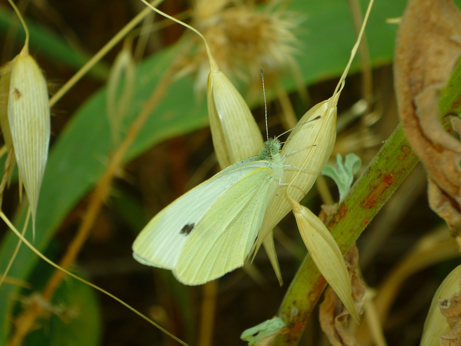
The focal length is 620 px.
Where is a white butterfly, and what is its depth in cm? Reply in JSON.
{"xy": [213, 220], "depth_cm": 11.5}
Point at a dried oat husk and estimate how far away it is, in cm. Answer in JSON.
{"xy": [28, 123], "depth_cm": 9.1}
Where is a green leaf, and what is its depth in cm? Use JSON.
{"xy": [343, 173], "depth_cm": 8.7}
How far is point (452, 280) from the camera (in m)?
0.084
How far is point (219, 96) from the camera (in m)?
0.088
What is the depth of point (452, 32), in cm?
7.4
